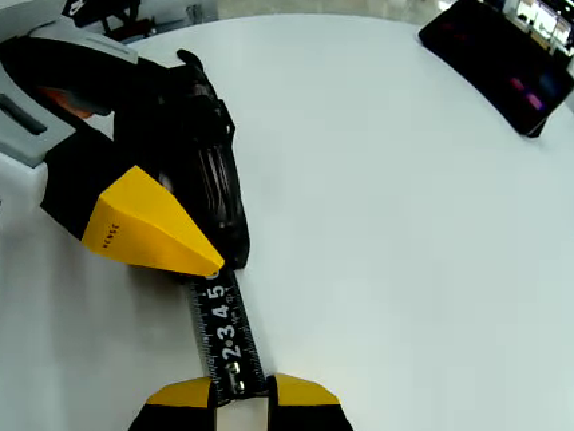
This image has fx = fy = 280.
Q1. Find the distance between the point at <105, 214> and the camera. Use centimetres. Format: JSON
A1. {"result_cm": 8.1}

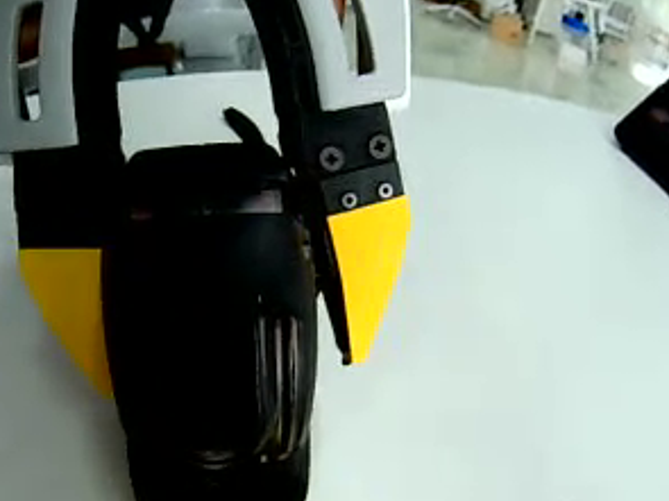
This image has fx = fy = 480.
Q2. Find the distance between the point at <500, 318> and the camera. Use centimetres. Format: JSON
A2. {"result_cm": 20.4}

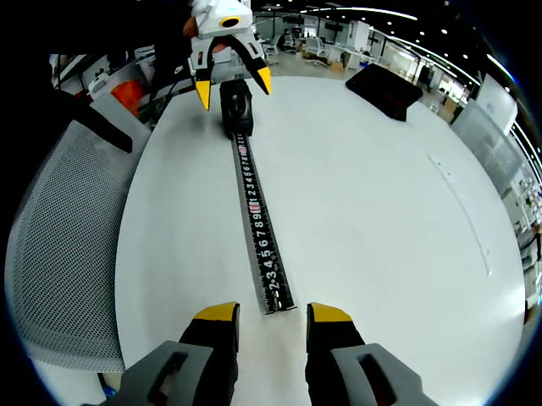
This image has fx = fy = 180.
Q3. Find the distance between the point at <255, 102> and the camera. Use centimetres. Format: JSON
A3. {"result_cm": 33.0}

